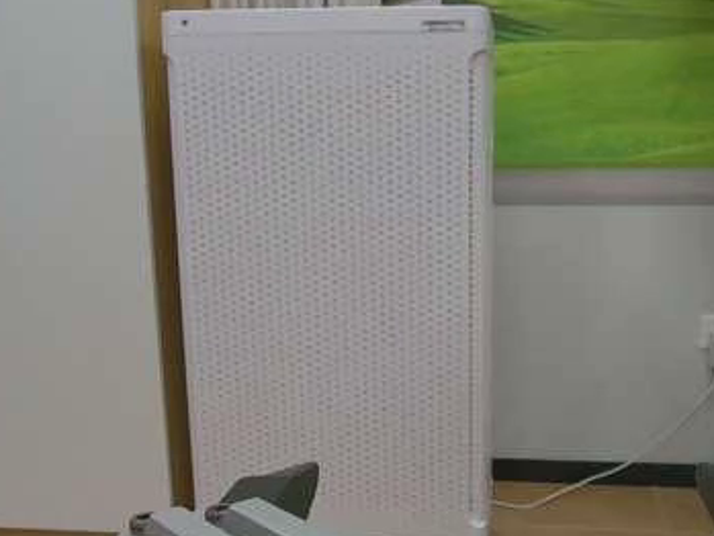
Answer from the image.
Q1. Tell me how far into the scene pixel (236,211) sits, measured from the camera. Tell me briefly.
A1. Maybe 4.8 ft.

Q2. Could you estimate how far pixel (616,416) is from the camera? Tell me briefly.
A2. Somewhere near 6.2 ft.

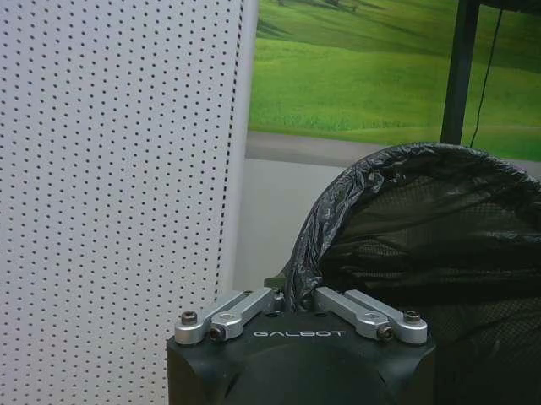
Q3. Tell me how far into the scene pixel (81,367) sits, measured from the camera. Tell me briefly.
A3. Maybe 1.7 ft.

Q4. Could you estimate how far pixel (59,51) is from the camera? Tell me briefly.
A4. Somewhere near 1.6 ft.

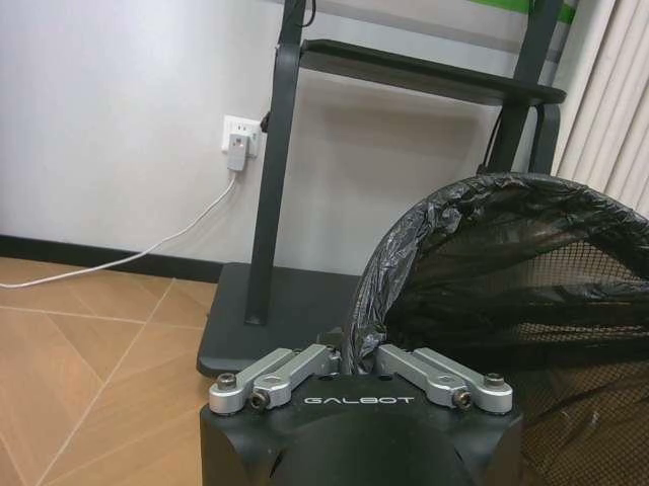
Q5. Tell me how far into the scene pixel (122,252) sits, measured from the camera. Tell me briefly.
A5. Maybe 3.4 ft.

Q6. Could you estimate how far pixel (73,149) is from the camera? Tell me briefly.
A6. Somewhere near 3.1 ft.

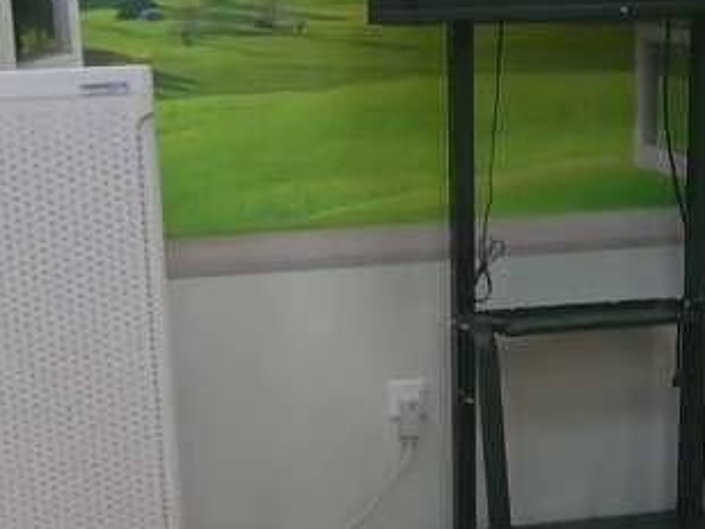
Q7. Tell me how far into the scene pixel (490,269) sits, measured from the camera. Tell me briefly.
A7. Maybe 6.6 ft.

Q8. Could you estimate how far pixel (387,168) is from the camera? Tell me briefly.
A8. Somewhere near 6.4 ft.

